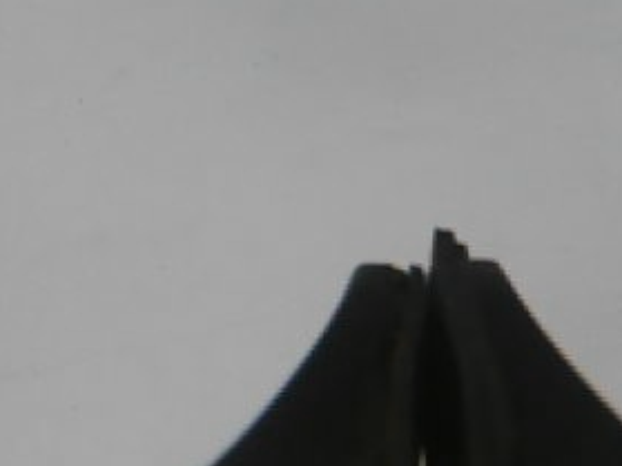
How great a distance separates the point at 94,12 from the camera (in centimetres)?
37.3

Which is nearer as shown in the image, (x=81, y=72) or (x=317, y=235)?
(x=317, y=235)

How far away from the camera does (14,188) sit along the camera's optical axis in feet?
1.138

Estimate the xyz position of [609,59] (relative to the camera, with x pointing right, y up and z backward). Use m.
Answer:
(0.101, 0.058, -0.359)

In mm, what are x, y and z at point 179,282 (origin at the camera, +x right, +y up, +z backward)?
(-38, -14, -332)

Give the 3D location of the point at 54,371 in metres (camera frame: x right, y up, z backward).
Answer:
(-0.071, -0.037, -0.323)

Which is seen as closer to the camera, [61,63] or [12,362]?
[12,362]

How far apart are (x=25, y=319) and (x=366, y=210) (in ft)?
0.337

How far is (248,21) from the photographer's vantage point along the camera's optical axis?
14.54 inches

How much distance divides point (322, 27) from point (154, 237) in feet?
0.298

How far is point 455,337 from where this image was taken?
100 millimetres

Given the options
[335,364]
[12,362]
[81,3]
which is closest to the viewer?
[335,364]

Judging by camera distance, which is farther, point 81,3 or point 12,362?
point 81,3

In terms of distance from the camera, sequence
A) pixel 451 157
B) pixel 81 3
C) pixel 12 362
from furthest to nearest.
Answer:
pixel 81 3 > pixel 451 157 > pixel 12 362

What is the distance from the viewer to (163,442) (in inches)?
12.37

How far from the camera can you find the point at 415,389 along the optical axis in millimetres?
98

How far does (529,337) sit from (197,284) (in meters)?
0.237

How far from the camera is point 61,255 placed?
33.7 cm

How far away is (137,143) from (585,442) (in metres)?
0.284

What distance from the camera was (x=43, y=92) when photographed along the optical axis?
360mm

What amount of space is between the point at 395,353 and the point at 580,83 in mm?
276

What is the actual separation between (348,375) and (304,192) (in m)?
0.249

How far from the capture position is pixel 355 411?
0.294ft
